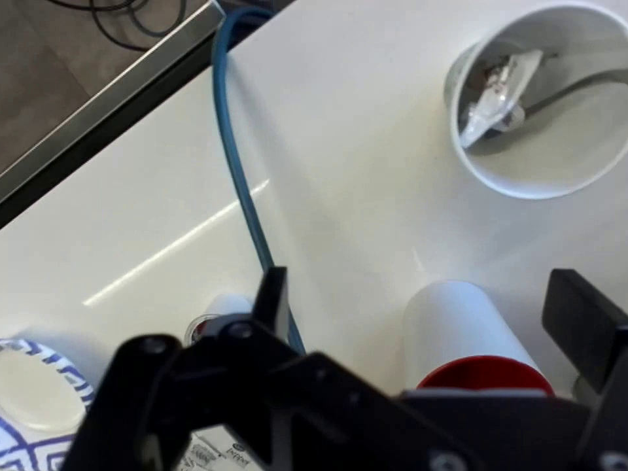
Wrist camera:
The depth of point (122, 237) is 15.4 in.
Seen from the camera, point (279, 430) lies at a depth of 3.8 in.
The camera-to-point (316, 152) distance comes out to 13.8 in.
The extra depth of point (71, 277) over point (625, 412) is 12.9 in.
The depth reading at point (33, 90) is 50.1 in.
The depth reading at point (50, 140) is 16.0 in.
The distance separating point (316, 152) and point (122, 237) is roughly 6.8 in.
